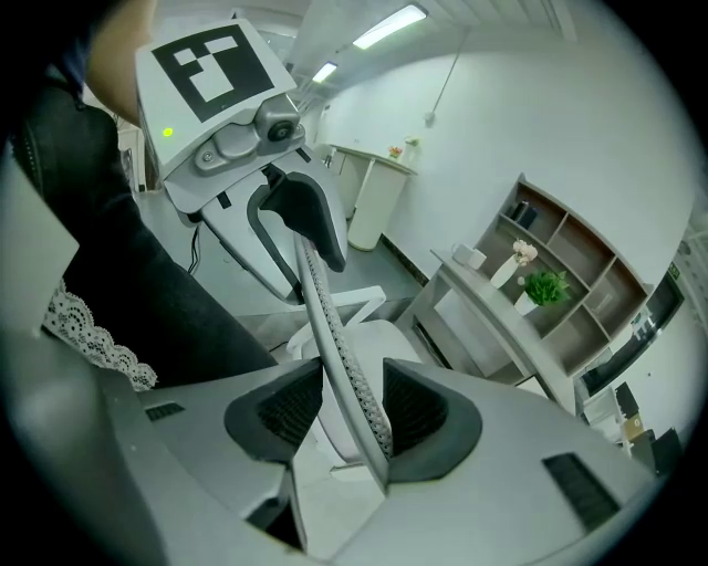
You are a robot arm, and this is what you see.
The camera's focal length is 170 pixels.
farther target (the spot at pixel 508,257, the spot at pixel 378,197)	The spot at pixel 378,197
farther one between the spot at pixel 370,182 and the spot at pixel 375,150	The spot at pixel 375,150
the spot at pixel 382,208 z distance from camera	1.273 m
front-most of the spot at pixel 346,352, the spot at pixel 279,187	The spot at pixel 346,352
